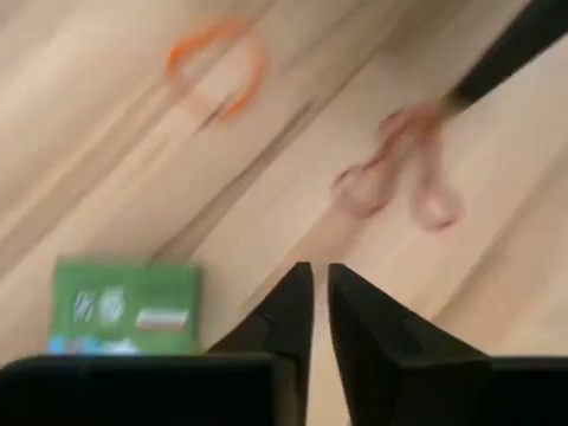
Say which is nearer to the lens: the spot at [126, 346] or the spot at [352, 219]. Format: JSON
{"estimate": "spot at [126, 346]"}
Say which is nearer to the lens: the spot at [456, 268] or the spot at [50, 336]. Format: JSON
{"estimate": "spot at [50, 336]"}
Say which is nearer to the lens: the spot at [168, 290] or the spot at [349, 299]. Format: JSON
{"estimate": "spot at [349, 299]"}
